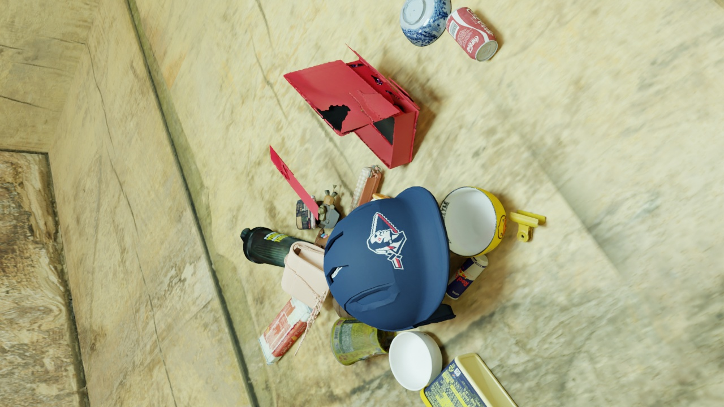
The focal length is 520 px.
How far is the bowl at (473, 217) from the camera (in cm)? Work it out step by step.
Edge pixels: (470, 186), (470, 257)
Real size across the view ≈ 11.9 cm
Size in pixels = 257 - 186 = 71 px
Distance from the camera = focal length * real size / size in pixels = 520 * 11.9 / 71 = 87.2 cm
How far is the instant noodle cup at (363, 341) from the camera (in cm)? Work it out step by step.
Edge pixels: (330, 335), (395, 335)
Real size across the view ≈ 13.1 cm
Size in pixels = 395 - 330 = 65 px
Distance from the camera = focal length * real size / size in pixels = 520 * 13.1 / 65 = 104.8 cm
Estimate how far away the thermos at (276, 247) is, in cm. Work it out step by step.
Edge pixels: (240, 234), (305, 241)
Real size across the view ≈ 16.1 cm
Size in pixels = sqrt((305 - 240)^2 + (241 - 234)^2) = 65 px
Distance from the camera = focal length * real size / size in pixels = 520 * 16.1 / 65 = 128.8 cm
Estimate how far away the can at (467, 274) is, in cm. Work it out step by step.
Edge pixels: (484, 254), (447, 295)
Real size across the view ≈ 9.6 cm
Size in pixels = sqrt((484 - 447)^2 + (295 - 254)^2) = 55 px
Distance from the camera = focal length * real size / size in pixels = 520 * 9.6 / 55 = 90.8 cm
